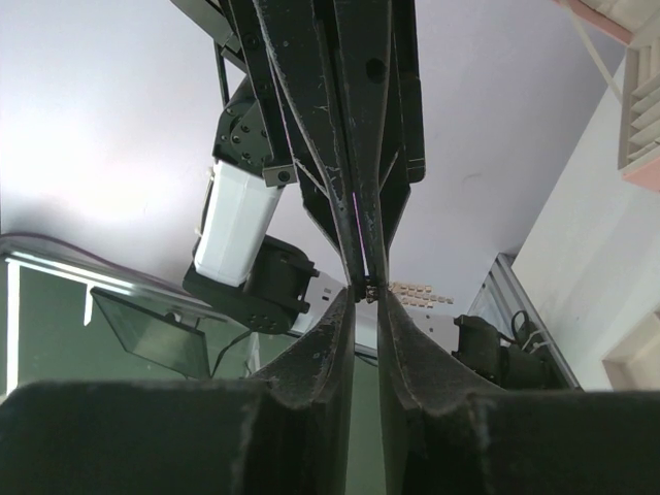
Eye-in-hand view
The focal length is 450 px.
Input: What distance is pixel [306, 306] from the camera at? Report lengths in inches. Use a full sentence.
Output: Looking through the camera, pixel [306, 306] is about 19.7 inches away.
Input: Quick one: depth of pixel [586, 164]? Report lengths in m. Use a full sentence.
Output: In this image, the depth of pixel [586, 164] is roughly 0.627 metres.
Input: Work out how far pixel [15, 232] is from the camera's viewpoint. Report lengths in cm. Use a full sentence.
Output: In camera coordinates, pixel [15, 232] has a depth of 90.5 centimetres.
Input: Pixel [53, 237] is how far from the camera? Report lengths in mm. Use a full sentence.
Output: The depth of pixel [53, 237] is 902 millimetres.
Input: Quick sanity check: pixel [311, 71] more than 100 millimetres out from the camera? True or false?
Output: true
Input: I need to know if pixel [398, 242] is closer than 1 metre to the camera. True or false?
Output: true
